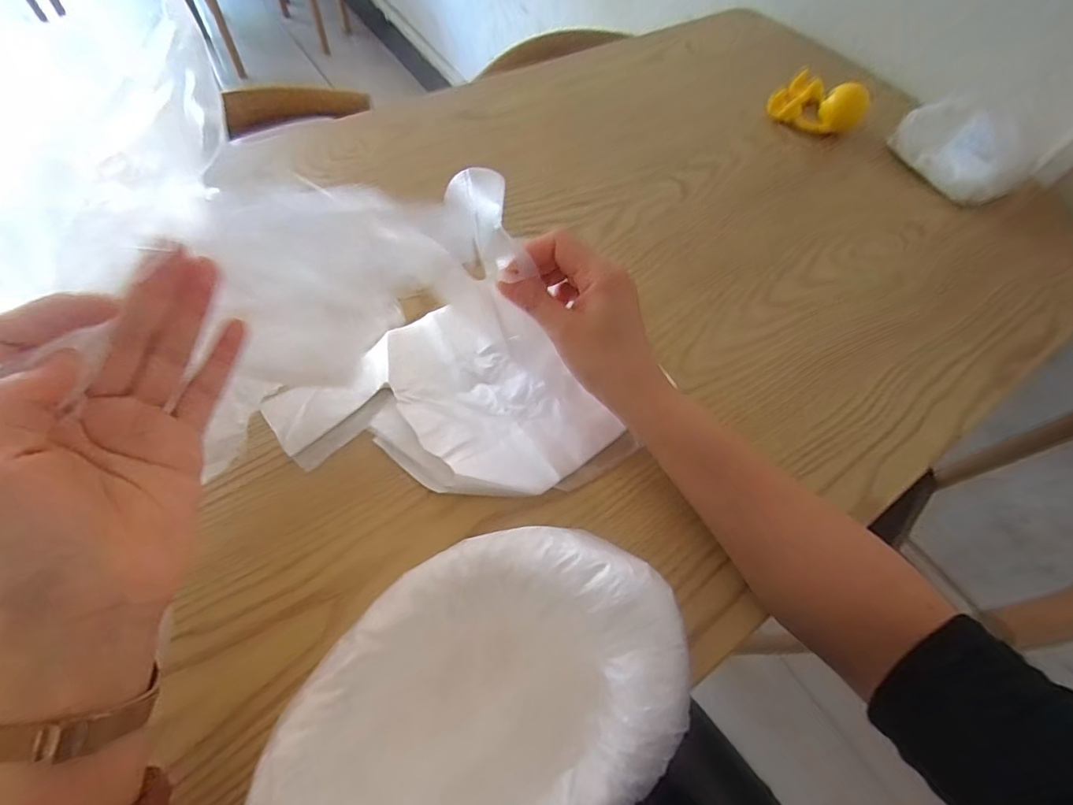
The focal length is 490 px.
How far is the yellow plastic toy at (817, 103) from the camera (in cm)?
57.1
